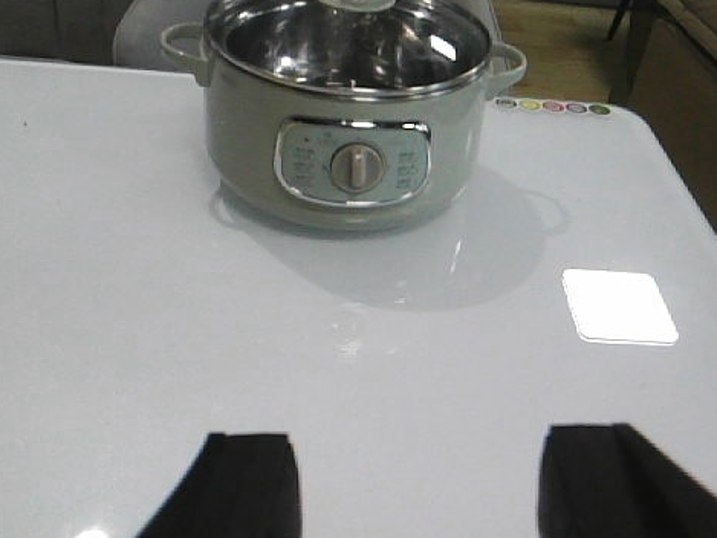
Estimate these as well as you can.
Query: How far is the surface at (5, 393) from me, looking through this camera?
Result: 19.7 inches, roughly.
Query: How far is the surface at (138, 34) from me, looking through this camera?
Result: 35.7 inches, roughly.
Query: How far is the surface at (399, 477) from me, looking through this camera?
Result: 18.2 inches, roughly.
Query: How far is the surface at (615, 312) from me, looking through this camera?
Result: 23.8 inches, roughly.
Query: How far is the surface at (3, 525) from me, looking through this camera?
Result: 16.9 inches, roughly.
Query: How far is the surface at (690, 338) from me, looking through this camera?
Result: 23.1 inches, roughly.
